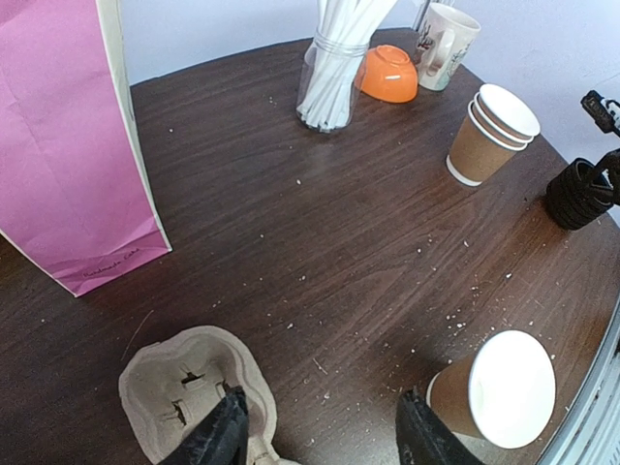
### How much greater is the camera distance to the point at (416, 214) than to the point at (73, 294)? No need to be exact.
12 centimetres

### Give me the range from the camera to the point at (288, 175). No need to be exact.
36 centimetres

### How far are the point at (74, 54) and the point at (551, 356) from each other? No need to be exact.
49 centimetres

### i need the depth for the point at (170, 294)
No need to be exact.
27 centimetres

### Straight-line distance, the point at (73, 294) to the point at (393, 246)? No need to be exact.
33 centimetres

